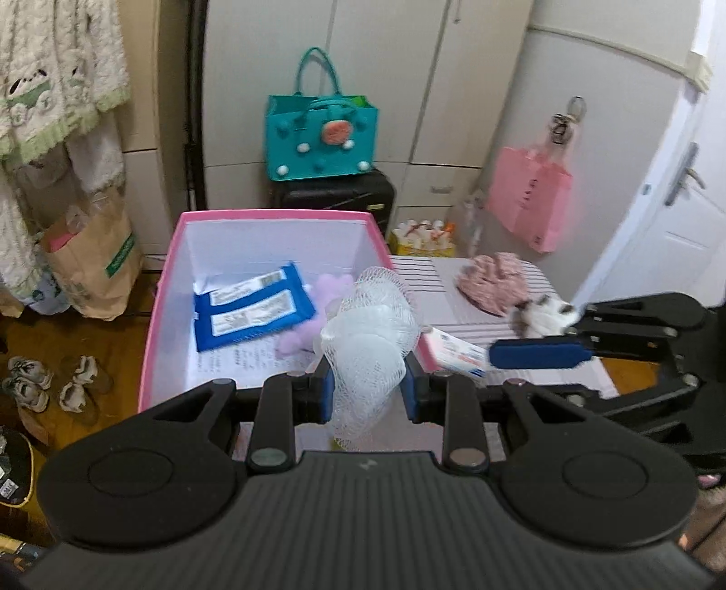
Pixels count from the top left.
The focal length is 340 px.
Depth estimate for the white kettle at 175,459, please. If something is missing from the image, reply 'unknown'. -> unknown
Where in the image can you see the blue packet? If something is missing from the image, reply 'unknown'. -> 254,312
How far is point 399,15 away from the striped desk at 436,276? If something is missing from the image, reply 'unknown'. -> 0.805 metres
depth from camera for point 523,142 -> 1.030 metres
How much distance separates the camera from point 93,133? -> 0.666 metres
